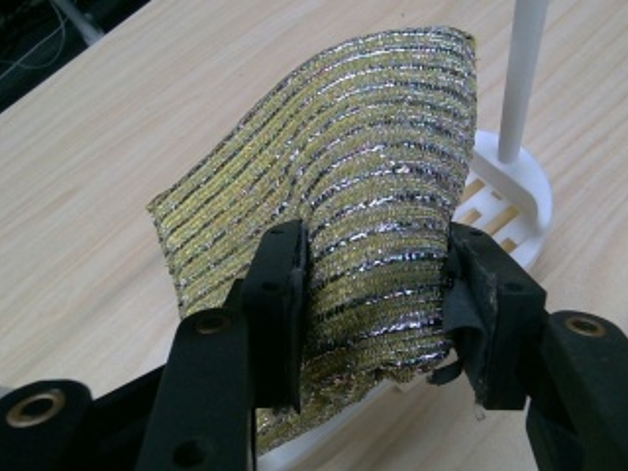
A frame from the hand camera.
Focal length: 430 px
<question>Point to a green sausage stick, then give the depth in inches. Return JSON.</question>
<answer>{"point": null, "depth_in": null}</answer>
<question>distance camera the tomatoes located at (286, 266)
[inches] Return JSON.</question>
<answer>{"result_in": null}</answer>
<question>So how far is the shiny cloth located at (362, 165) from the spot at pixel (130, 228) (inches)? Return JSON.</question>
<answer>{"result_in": 6.9}</answer>
